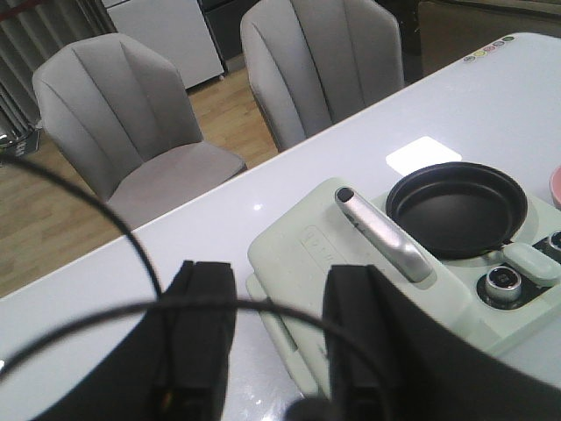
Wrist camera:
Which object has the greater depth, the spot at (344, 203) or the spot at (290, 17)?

the spot at (290, 17)

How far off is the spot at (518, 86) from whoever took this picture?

84.1 centimetres

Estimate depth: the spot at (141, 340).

7.8 centimetres

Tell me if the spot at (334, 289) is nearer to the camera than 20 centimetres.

yes

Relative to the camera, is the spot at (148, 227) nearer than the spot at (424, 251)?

no

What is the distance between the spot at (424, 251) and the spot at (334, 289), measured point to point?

35.5 centimetres

